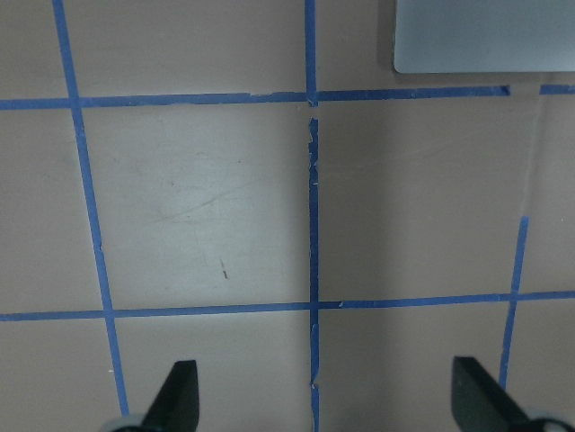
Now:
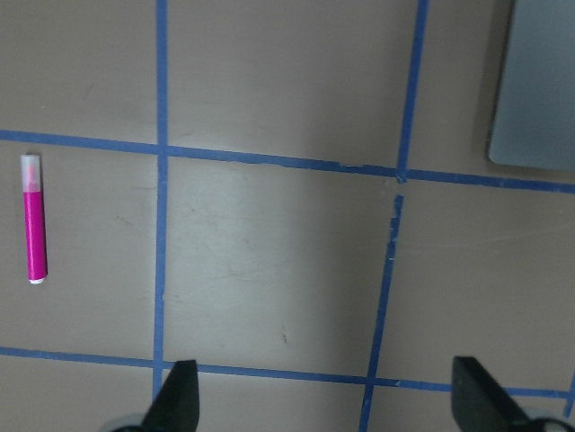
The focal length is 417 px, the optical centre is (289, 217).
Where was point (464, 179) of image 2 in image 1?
[373, 95]
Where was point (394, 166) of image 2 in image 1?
[304, 90]
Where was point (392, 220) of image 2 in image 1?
[309, 144]
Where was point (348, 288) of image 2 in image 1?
[278, 218]
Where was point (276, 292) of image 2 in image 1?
[210, 231]
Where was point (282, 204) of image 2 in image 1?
[200, 142]
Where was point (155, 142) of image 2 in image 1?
[67, 96]
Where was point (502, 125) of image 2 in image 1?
[402, 35]
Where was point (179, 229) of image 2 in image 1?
[105, 180]
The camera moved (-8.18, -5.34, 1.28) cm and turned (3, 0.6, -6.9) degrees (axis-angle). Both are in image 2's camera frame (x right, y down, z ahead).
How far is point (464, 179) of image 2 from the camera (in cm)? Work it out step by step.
Same point in image 1: (373, 95)
Lens distortion: small
Corrected for the turn = (373, 95) rotated by (-3, -0.6, 6.9) degrees = (380, 129)
Disparity in x = 380 - 464 = -84 px
Pixels from centre = 380 - 289 = 91 px
Depth = (focal length · move right - pixels from centre · move ahead) / disparity = (417 · (-8.18) - 91 · 1.28) / (-84) = (-3411.06 - 116.48) / (-84) = -3527.54 / (-84) = 42.0 cm
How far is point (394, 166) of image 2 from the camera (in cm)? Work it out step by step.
Same point in image 1: (304, 90)
Lens distortion: small
Corrected for the turn = (304, 90) rotated by (-3, -0.6, 6.9) degrees = (313, 116)
Disparity in x = 313 - 394 = -81 px
Pixels from centre = 313 - 289 = 24 px
Depth = (focal length · move right - pixels from centre · move ahead) / disparity = (417 · (-8.18) - 24 · 1.28) / (-81) = (-3411.06 - 30.72) / (-81) = -3441.78 / (-81) = 42.5 cm
